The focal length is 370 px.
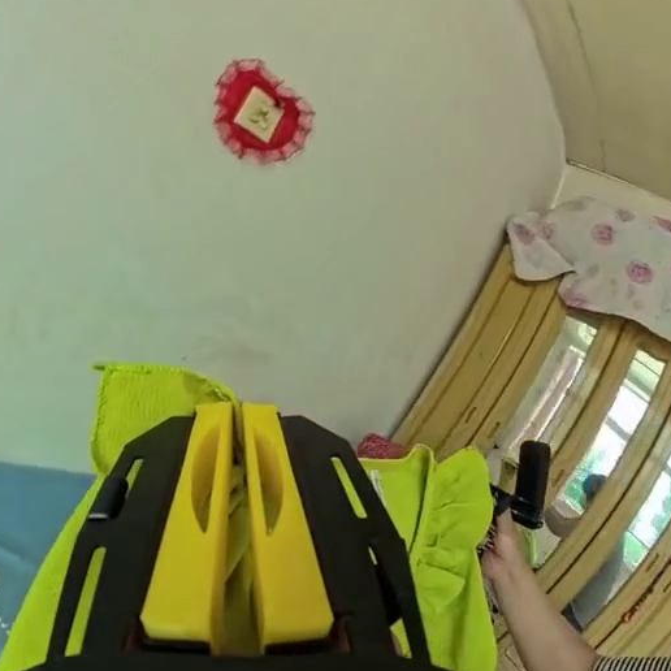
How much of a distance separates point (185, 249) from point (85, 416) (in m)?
0.463

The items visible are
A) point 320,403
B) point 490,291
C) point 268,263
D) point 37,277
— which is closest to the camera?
point 37,277

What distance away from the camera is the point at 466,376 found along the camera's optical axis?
5.471ft

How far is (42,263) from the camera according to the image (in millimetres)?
551

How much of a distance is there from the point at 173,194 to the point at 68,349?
401 mm

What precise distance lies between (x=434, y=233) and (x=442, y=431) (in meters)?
0.873

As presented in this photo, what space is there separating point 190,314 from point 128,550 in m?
0.821

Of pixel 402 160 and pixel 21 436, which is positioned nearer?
pixel 21 436

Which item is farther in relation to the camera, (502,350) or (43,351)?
(502,350)

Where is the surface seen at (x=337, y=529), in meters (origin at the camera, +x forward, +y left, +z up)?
(0.075, -0.002, -0.043)

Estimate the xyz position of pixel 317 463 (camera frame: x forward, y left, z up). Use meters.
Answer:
(0.094, 0.004, -0.034)

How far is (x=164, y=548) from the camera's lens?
0.060 metres

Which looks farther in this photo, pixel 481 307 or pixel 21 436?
pixel 481 307

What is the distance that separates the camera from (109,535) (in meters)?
0.058

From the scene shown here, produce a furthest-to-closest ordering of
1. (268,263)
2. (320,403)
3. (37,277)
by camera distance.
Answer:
(320,403)
(268,263)
(37,277)

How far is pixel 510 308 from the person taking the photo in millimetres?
1634

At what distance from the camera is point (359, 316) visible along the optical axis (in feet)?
4.045

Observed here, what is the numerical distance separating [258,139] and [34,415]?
0.815m

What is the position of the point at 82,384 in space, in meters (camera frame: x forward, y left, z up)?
(0.673, 0.557, -0.088)

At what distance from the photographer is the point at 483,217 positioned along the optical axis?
155.2cm

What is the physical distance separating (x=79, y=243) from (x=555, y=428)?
1.731 metres

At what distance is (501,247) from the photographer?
1766 millimetres

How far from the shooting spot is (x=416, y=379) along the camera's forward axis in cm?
167.5
